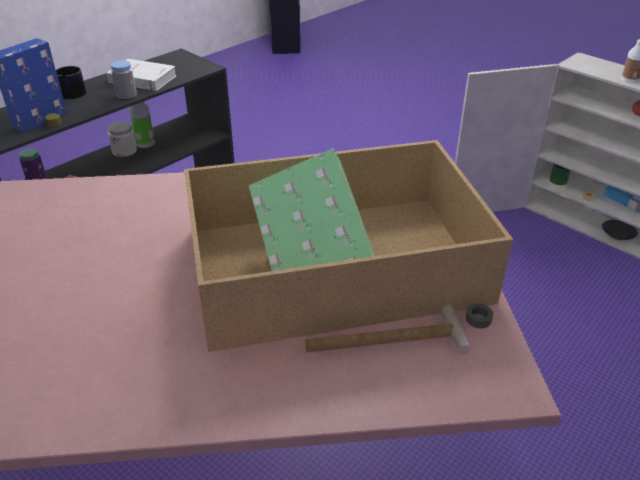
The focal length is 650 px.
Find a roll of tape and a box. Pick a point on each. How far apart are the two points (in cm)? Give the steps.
Roll of tape: pixel (476, 320), depth: about 128.8 cm
Box: pixel (310, 215), depth: about 132.7 cm
Gap across the image: about 39.0 cm
Depth gap = 132.7 - 128.8 = 3.9 cm
Straight-line distance = sqrt(gap across the image^2 + depth gap^2) = sqrt(39.0^2 + 3.9^2) = 39.2 cm
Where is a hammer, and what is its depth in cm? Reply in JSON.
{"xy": [398, 335], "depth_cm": 125.1}
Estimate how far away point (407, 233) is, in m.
1.542
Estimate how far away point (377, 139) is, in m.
3.491
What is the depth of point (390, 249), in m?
1.493
